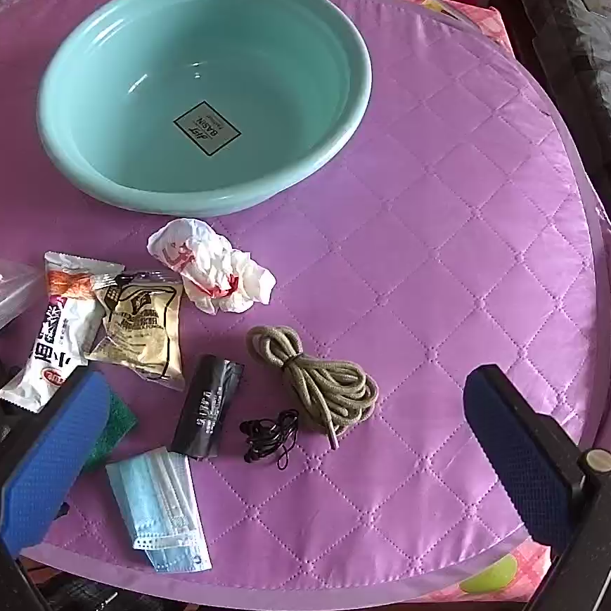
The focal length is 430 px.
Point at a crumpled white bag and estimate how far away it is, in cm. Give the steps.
Position in the image: (213, 273)
Endpoints: (161, 228), (252, 306)
Size in the image = sqrt((252 - 161)**2 + (306 - 228)**2) = 120 px
Actual size ~ 8.7 cm
Depth = focal length * actual size / size in the image = 430 * 8.7 / 120 = 31.2 cm
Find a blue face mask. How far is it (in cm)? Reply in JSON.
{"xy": [160, 508], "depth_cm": 23.5}
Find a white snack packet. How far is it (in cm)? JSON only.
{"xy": [55, 353], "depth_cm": 27.6}
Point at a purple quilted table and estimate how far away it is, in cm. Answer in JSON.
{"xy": [438, 249], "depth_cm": 35.1}
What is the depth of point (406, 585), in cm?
24.6
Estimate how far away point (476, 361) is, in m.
0.311
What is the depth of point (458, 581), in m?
0.243
